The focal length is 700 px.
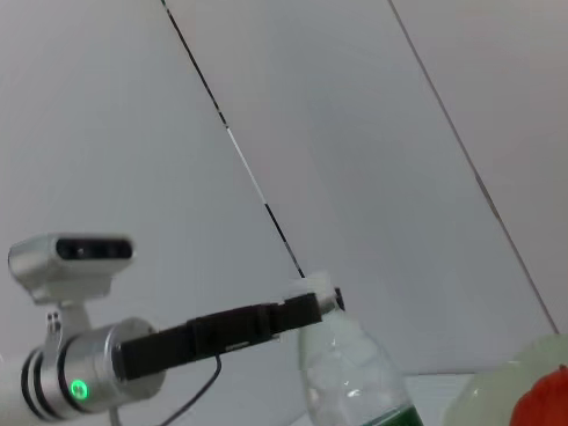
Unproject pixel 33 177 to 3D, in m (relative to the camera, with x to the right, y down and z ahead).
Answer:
(-0.317, -0.045, 0.910)

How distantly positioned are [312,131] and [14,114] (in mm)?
379

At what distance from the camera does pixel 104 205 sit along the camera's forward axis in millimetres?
938

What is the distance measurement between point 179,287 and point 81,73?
313mm

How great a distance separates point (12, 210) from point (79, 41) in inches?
9.51

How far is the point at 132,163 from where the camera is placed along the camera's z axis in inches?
37.68

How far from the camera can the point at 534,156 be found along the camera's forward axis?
612 mm

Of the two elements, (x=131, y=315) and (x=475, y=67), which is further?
(x=131, y=315)

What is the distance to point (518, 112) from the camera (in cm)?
60.8

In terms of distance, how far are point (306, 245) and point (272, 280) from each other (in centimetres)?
7.5

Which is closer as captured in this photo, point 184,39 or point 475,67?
point 475,67

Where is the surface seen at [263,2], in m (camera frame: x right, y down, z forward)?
(-0.024, -0.252, 0.841)

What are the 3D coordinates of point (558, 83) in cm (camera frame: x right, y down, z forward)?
(22.4, -10.6, 56.6)

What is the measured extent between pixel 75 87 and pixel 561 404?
720 millimetres

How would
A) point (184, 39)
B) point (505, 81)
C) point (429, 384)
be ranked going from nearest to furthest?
1. point (505, 81)
2. point (429, 384)
3. point (184, 39)

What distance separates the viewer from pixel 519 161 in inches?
24.72

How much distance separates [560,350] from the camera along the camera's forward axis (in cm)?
60.5

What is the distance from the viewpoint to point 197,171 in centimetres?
98.7

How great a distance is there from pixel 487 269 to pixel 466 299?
5.7 centimetres

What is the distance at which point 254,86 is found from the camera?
3.037 feet

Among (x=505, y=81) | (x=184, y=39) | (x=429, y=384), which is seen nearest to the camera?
(x=505, y=81)

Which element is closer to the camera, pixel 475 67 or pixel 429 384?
pixel 475 67

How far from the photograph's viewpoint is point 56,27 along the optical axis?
94.3cm
